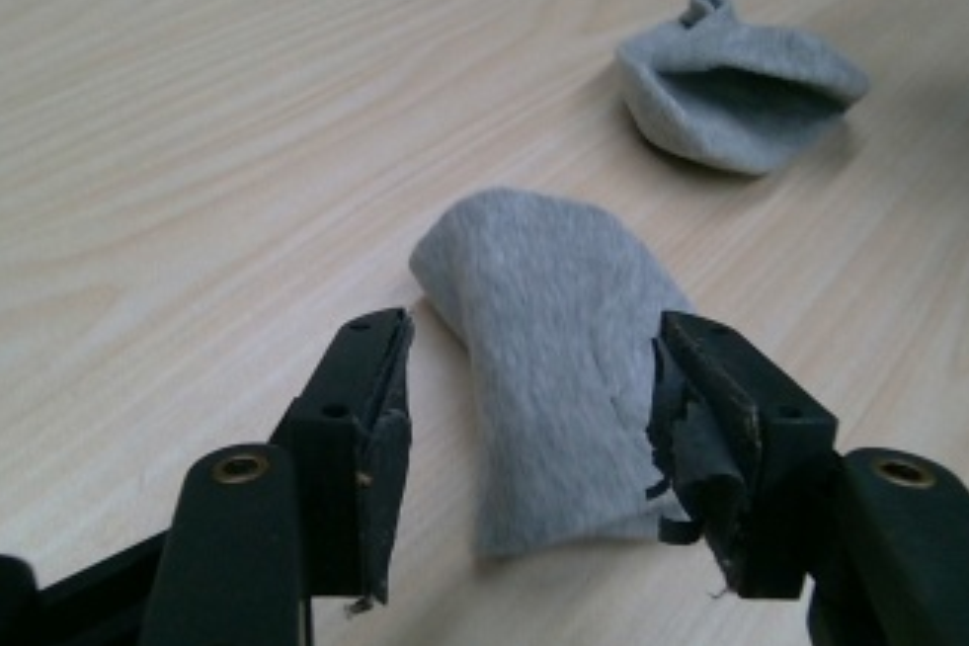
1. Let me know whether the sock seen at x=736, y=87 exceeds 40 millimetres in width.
Yes
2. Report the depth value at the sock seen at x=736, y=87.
About 23 centimetres
